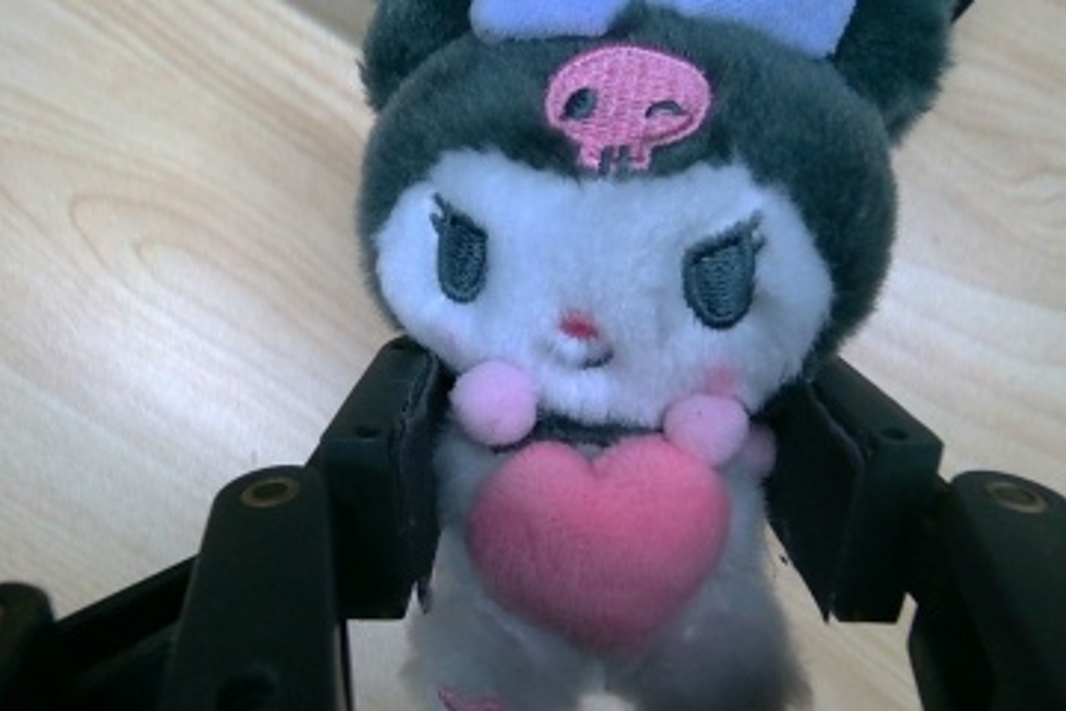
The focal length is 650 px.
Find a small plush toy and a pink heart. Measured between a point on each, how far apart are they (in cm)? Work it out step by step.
Small plush toy: pixel (629, 194), depth ≈ 6.7 cm
Pink heart: pixel (596, 534), depth ≈ 7.1 cm
Gap across the image ≈ 3.7 cm
Depth gap = 7.1 - 6.7 = 0.4 cm
Distance = √(gap across the image² + depth gap²) = √(3.7² + 0.4²) = 3.7 cm
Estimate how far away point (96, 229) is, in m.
0.17
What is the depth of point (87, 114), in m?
0.17
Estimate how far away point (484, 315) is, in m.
0.07
